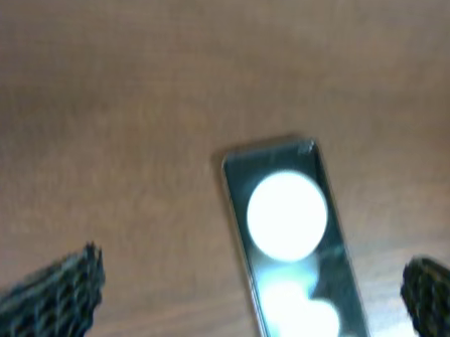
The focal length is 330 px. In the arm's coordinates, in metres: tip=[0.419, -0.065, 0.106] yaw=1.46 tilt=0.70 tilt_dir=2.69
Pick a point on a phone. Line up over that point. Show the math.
Phone: at (307, 305)
Going straight down, the gripper lands at: (208, 245)
Gap right in the image ≈ 0.064 m
Gap up in the image ≈ -0.037 m
Image right, in the arm's axes = (cos(yaw), sin(yaw)) = (cos(1.46), sin(1.46)) = (0.111, 0.994)
Image up, in the arm's axes = (-sin(yaw), cos(yaw)) = (-0.994, 0.111)
Move = gap right × image right + gap up × image up = 0.064 × (0.111, 0.994) + (-0.037) × (-0.994, 0.111) = (0.044, 0.060) m
Goal = tip + move = (0.419, -0.065) + (0.044, 0.060) = (0.463, -0.005) m
Distance to move = √(0.044² + 0.060²) = 0.074 m
Lined up before the move (within 0.02 m)? 0.074 ≥ 0.02, so no
